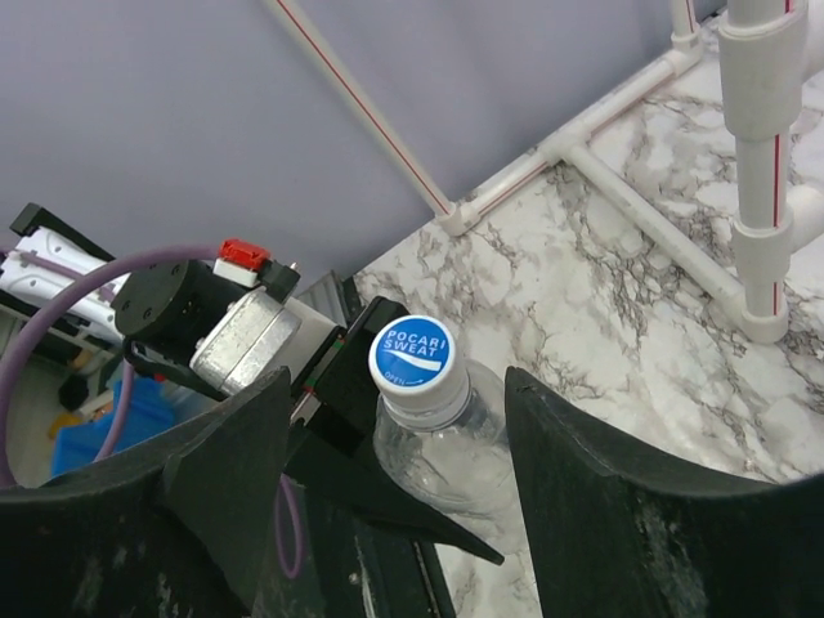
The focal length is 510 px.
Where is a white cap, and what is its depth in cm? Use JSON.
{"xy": [416, 359], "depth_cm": 16.1}
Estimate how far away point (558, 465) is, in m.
0.089
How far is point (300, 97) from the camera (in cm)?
64.6
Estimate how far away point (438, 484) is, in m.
0.199
